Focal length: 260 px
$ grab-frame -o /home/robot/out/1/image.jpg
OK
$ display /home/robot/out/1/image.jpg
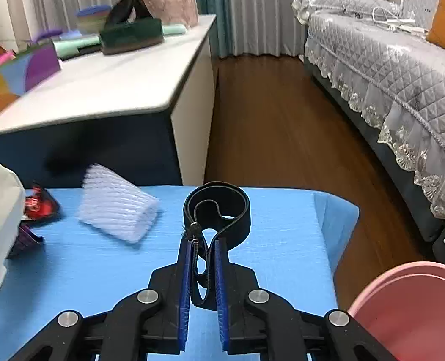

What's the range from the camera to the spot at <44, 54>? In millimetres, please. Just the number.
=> 373
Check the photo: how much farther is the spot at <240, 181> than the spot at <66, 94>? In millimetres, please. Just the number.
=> 486
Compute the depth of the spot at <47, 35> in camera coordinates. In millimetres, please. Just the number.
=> 605
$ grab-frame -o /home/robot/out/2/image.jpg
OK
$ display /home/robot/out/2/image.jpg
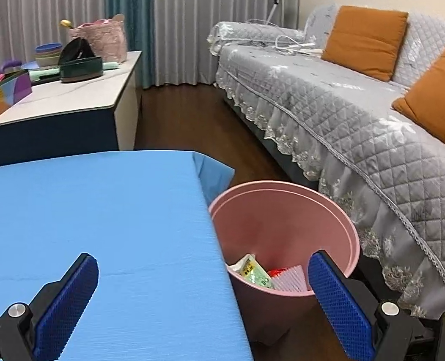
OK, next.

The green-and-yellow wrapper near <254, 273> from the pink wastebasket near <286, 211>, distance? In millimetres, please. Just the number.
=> 134
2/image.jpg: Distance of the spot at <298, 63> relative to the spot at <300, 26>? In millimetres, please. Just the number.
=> 1403
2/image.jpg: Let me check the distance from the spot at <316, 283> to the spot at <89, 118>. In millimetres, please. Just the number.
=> 463
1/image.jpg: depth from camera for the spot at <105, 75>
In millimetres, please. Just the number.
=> 334
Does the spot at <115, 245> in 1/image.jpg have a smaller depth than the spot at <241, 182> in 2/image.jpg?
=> Yep.
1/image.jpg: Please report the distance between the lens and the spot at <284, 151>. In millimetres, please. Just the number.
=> 884
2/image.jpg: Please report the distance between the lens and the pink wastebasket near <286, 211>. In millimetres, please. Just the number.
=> 501
